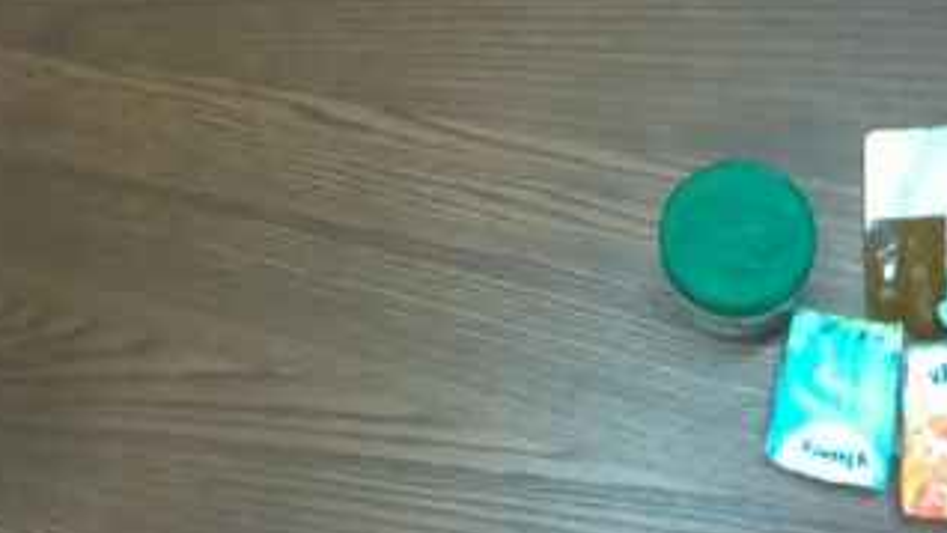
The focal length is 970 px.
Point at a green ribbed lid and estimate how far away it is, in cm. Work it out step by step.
Pixel: (737, 218)
Edges: (737, 162), (737, 317)
Size in the image = 317 - 162 = 155 px
True size ≈ 6.7 cm
Distance from the camera = focal length * true size / size in the image = 970 * 6.7 / 155 = 41.9 cm
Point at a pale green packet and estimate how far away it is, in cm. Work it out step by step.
Pixel: (835, 397)
Edges: (824, 477), (851, 319)
Size in the image = sqrt((851 - 824)^2 + (477 - 319)^2) = 160 px
True size ≈ 7.2 cm
Distance from the camera = focal length * true size / size in the image = 970 * 7.2 / 160 = 43.6 cm
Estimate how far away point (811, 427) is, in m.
0.433
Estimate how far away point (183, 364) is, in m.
0.564
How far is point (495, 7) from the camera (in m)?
0.565
